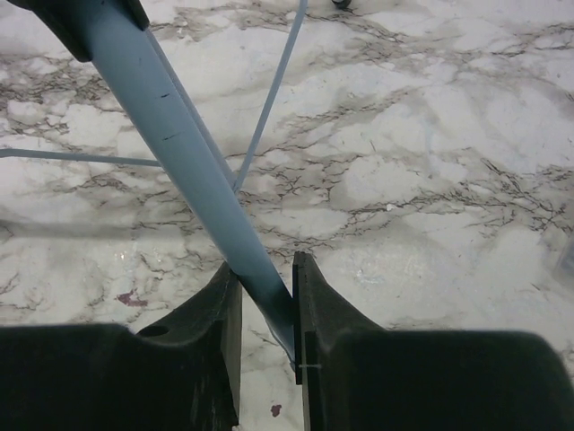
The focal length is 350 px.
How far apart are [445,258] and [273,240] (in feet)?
0.470

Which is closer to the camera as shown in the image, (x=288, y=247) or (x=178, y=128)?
(x=178, y=128)

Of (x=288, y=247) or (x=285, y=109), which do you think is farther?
(x=285, y=109)

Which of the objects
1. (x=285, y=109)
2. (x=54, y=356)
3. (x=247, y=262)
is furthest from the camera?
(x=285, y=109)

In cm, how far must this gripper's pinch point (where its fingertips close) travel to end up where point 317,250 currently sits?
14.9

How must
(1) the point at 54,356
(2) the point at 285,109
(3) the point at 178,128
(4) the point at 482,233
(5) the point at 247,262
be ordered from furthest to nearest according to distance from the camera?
(2) the point at 285,109 → (4) the point at 482,233 → (5) the point at 247,262 → (3) the point at 178,128 → (1) the point at 54,356

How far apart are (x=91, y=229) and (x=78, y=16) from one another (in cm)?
26.9

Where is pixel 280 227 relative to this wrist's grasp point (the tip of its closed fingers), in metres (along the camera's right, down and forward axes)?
(-0.002, -0.011, 0.151)

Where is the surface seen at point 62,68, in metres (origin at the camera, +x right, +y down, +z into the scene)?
(-0.221, -0.145, 0.337)

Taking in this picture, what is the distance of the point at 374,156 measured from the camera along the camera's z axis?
1.017ft

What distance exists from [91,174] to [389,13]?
1.048 feet

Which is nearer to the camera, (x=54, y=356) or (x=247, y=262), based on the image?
(x=54, y=356)

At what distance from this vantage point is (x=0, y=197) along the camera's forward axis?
31.2 cm

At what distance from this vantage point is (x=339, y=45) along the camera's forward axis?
0.334m

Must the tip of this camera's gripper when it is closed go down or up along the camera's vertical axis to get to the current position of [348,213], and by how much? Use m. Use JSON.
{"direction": "up", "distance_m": 0.024}

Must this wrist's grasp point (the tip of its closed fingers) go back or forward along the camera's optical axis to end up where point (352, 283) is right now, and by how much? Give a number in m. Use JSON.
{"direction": "forward", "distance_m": 0.140}

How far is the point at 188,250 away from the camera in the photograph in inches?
11.74

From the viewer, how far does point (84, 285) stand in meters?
0.295

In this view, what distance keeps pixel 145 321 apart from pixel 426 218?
0.249 metres

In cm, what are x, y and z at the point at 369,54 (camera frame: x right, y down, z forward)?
(7.6, -15.5, 33.1)

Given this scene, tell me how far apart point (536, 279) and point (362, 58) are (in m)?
0.245

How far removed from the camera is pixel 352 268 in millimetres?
291

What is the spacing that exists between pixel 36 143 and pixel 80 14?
31.4 centimetres

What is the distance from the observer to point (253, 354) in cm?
28.0

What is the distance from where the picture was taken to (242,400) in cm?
9.3

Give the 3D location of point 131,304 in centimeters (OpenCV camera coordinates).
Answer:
(-13.2, 7.2, 29.0)

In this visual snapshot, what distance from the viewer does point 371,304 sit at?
0.285 m
